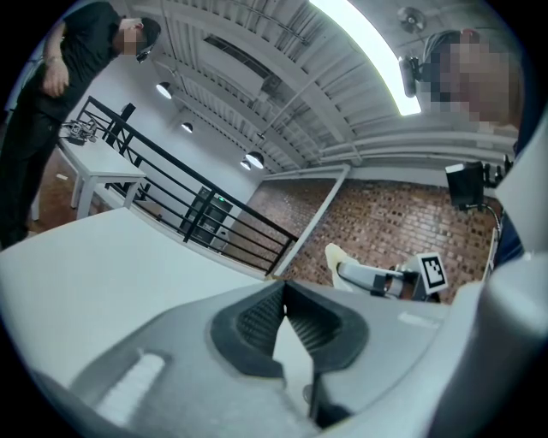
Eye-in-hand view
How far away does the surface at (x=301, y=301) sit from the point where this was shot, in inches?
3.2 inches
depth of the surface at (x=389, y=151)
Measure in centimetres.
144.5 centimetres
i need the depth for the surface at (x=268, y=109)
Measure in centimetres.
235.4 centimetres
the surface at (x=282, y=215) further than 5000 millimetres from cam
no
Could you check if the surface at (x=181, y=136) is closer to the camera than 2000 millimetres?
no
